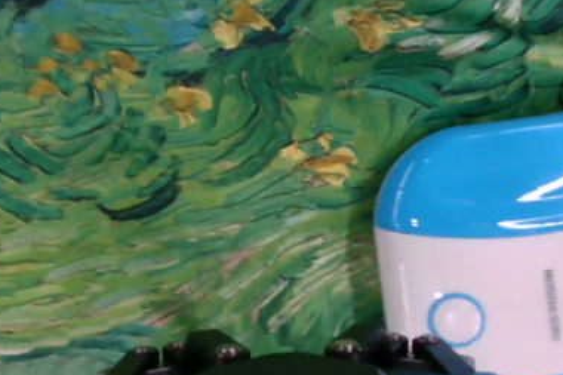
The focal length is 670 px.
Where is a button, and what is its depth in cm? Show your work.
Position in the image: (455, 314)
Edges: (433, 303), (480, 333)
Size in pixels = sqrt((480 - 433)^2 + (333 - 303)^2) = 56 px
Real size ≈ 2.7 cm
Distance from the camera = focal length * real size / size in pixels = 670 * 2.7 / 56 = 32.3 cm
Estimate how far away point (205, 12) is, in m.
0.32
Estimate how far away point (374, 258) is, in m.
0.34
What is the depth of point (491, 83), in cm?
32.9
